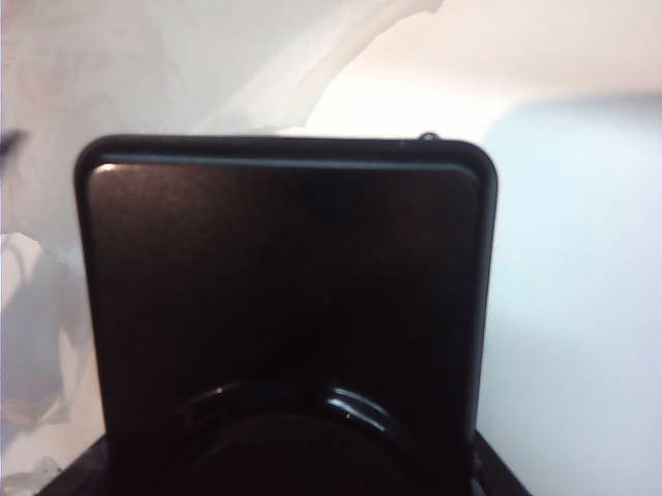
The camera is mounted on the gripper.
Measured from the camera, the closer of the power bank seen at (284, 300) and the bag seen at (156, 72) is the power bank.
